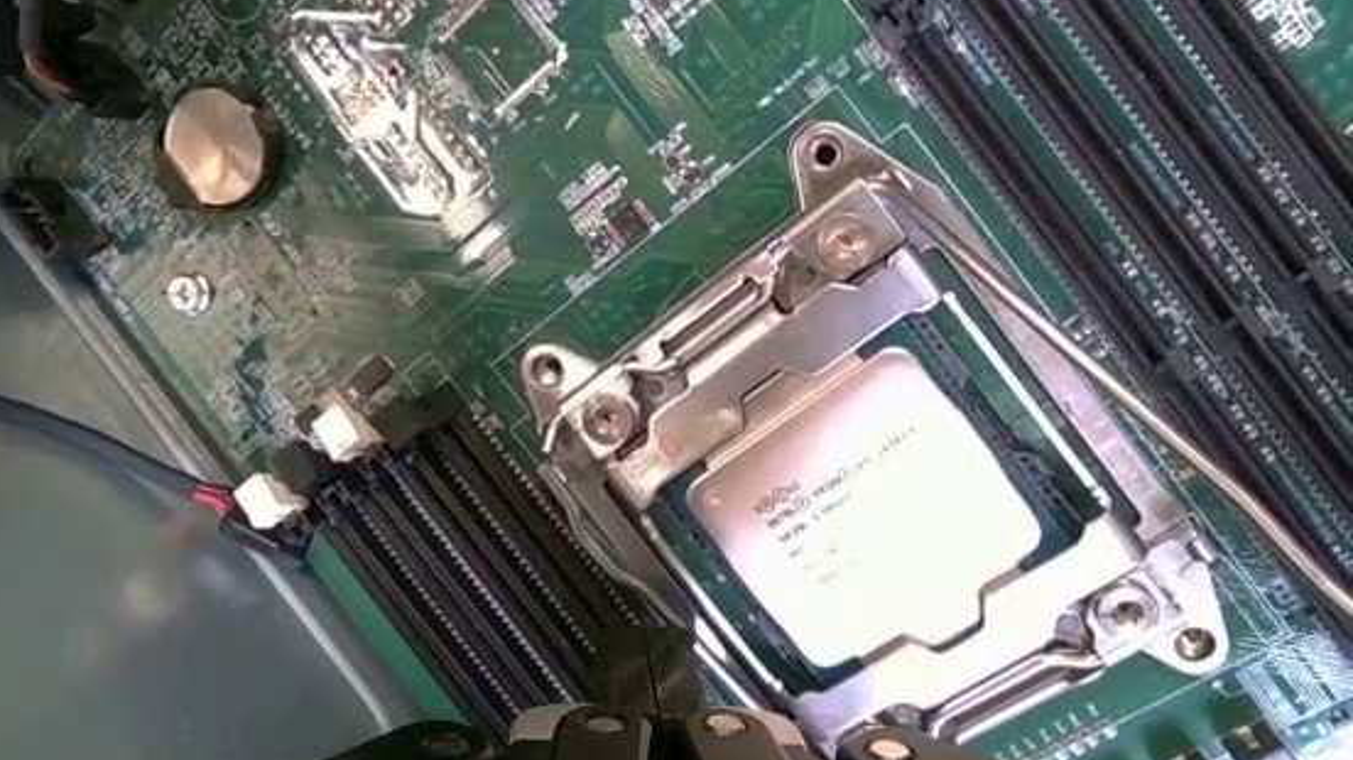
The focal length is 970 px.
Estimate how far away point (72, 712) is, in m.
0.134
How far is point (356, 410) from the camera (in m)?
0.162
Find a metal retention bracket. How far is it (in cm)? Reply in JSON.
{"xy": [729, 346], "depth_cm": 15.2}
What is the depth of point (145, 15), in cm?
17.2
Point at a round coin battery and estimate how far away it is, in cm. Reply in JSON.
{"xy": [219, 143], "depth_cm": 16.8}
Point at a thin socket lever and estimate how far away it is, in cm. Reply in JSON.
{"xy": [1158, 432], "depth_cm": 14.1}
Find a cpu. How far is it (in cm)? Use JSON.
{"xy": [864, 511], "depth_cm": 15.0}
